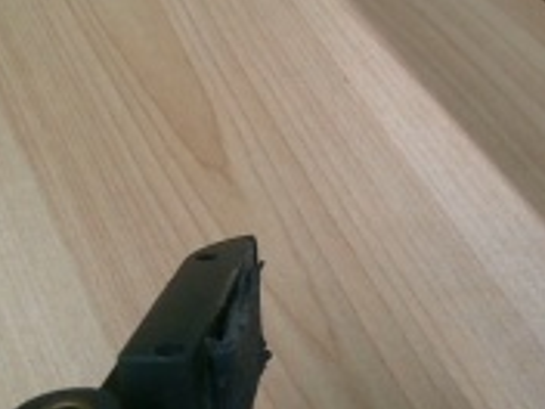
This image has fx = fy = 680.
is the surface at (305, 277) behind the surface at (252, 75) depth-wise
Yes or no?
No.

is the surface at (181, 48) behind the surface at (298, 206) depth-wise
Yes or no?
Yes.

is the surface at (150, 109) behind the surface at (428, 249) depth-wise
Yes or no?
Yes.

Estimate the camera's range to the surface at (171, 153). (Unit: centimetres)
16.7 cm.

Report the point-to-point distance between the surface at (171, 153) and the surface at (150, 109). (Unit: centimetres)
1.5 cm.

